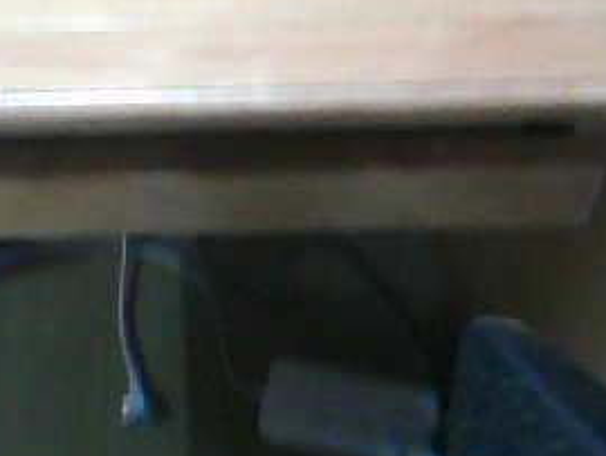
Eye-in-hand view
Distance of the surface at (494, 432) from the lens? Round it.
About 0.11 m
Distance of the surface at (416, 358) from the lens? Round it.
About 1.25 m
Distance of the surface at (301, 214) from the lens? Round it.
About 0.55 m
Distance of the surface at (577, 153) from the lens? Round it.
About 0.55 m
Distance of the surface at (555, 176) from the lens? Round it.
About 0.55 m
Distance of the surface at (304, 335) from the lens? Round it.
About 1.25 m
